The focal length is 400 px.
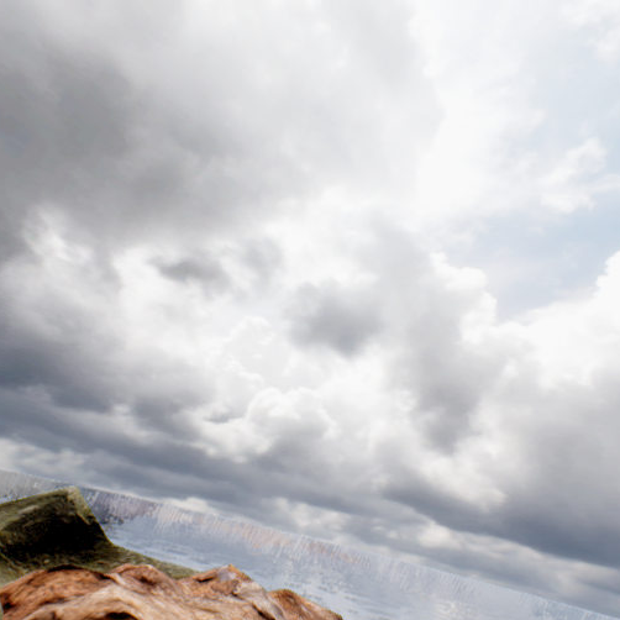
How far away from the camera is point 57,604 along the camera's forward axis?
1275cm

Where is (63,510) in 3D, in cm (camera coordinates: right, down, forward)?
(-1786, 1465, 2781)

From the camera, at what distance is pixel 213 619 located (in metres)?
16.4

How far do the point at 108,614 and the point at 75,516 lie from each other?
20131mm

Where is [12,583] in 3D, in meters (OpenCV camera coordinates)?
(-11.60, 10.73, 14.88)

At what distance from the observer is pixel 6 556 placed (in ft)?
75.2

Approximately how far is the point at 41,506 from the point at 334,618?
71.4 feet

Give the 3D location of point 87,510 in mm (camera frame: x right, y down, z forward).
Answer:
(-16737, 15159, 28831)

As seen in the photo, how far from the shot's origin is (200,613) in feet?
54.3

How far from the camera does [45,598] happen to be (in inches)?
524

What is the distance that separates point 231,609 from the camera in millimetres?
18089

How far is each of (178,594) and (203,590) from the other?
2546 millimetres

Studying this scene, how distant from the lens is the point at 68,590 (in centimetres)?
1394

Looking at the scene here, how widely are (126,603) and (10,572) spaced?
15.2 metres

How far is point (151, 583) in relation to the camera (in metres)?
16.9

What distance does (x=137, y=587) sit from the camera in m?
15.9
